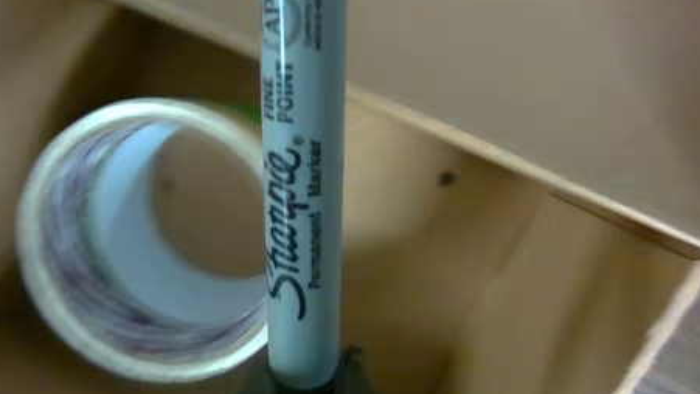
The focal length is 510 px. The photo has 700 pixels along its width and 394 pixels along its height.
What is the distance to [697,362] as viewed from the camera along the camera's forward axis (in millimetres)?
242

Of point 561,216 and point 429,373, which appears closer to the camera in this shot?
point 561,216

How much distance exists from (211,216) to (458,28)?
0.14 metres

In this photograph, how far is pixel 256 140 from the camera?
0.15m

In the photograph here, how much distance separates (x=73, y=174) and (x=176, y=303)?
0.06 m

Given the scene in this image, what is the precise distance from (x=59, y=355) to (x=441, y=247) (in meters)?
0.17

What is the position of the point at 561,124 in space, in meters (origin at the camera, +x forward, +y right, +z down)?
(0.139, 0.056, -0.019)

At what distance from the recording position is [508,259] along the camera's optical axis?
0.762ft

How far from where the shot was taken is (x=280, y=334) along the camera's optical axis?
77mm

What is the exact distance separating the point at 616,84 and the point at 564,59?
0.055 feet

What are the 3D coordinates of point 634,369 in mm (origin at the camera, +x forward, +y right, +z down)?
(135, 72, 44)

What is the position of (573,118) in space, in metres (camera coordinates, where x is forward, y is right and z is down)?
(0.141, 0.060, -0.021)

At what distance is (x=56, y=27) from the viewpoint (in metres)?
0.14

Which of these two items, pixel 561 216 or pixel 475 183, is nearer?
pixel 561 216

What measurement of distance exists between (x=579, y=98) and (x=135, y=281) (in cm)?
16.2

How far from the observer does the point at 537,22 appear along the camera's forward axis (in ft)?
0.51

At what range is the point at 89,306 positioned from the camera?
15.9 cm

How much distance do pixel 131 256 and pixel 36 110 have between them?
6.9cm

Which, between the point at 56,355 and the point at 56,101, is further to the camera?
the point at 56,355

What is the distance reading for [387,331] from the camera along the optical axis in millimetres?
240

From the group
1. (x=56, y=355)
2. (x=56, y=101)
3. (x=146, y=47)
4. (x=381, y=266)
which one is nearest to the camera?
(x=56, y=101)

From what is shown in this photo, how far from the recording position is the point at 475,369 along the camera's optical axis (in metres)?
0.21

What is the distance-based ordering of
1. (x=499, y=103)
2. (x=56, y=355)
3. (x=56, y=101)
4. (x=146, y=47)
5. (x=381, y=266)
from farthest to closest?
(x=381, y=266)
(x=146, y=47)
(x=56, y=355)
(x=56, y=101)
(x=499, y=103)
